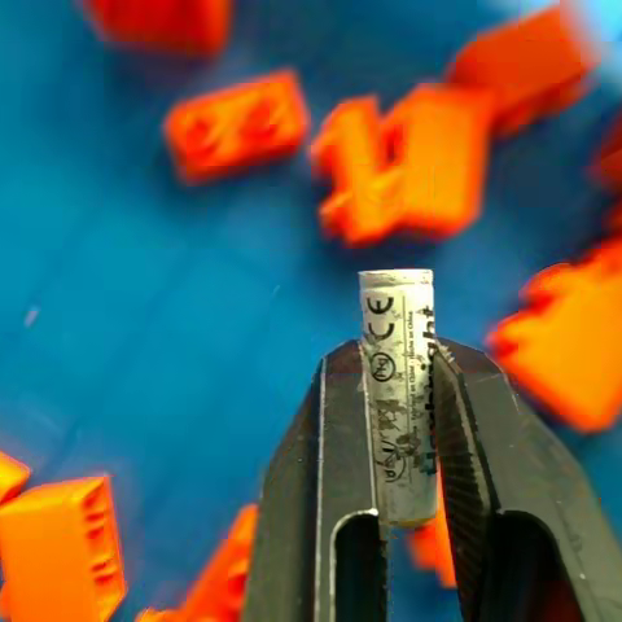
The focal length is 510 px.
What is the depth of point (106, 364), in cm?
13.8
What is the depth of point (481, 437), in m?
0.066
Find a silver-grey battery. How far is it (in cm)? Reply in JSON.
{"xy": [397, 390], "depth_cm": 9.2}
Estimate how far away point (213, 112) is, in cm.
13.2
